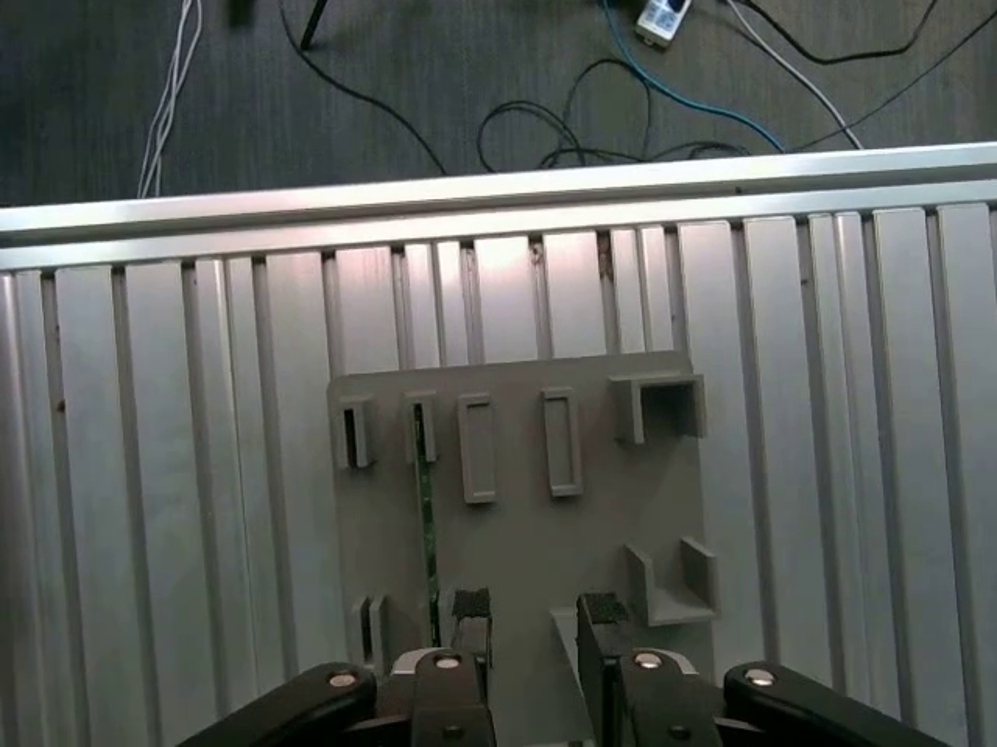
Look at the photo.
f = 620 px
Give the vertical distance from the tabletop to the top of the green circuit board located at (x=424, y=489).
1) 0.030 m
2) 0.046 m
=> 1
